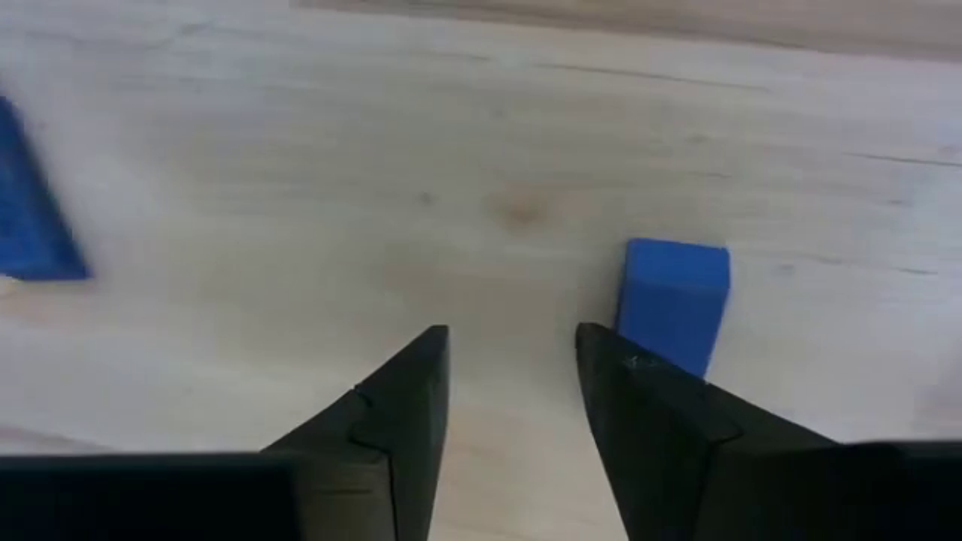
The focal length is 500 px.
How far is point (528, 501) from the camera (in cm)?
13.5
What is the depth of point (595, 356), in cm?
9.6
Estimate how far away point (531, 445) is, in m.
0.13
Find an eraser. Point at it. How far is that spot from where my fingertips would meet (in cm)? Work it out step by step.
Where the fingertips would meet: pixel (526, 353), depth: about 10.9 cm
Eraser: pixel (674, 304), depth: about 9.5 cm
Forward = object depth - fingertip depth = 9.5 - 10.9 = -1.4 cm
Right of the fingertips: about 2.7 cm
Down from the fingertips: about -1.2 cm
Straight-line distance = sqrt(forward^2 + right^2 + down^2) = sqrt((-1.4)^2 + 2.7^2 + (-1.2)^2) = 3.3 cm
